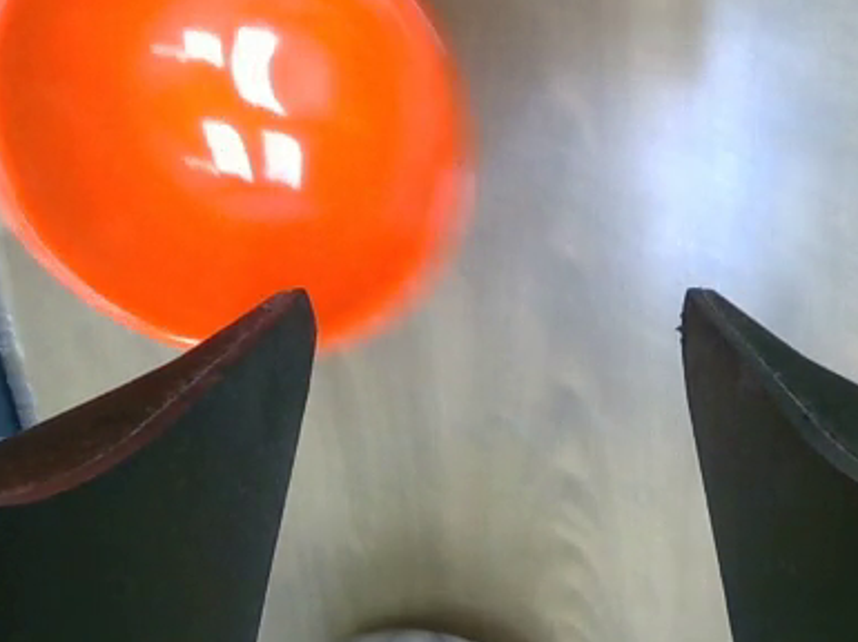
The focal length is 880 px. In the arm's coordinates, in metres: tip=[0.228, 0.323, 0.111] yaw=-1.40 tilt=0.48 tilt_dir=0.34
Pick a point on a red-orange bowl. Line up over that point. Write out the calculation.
Red-orange bowl: pixel (208, 99)
Spot straight below the gripper: (537, 124)
Error right in the image ≈ -0.082 m
Error up in the image ≈ 0.012 m
Image right, in the arm's axes = (cos(yaw), sin(yaw)) = (cos(-1.40), sin(-1.40)) = (0.170, -0.985)
Image up, in the arm's axes = (-sin(yaw), cos(yaw)) = (0.985, 0.170)
Move = error right × image right + error up × image up = -0.082 × (0.170, -0.985) + 0.012 × (0.985, 0.170) = (-0.002, 0.083) m
Target = tip + move = (0.228, 0.323) + (-0.002, 0.083) = (0.226, 0.406) m
Distance to move = √((-0.002)² + 0.083²) = 0.083 m
Lined up already (within 0.02 m)? 0.083 ≥ 0.02, so no
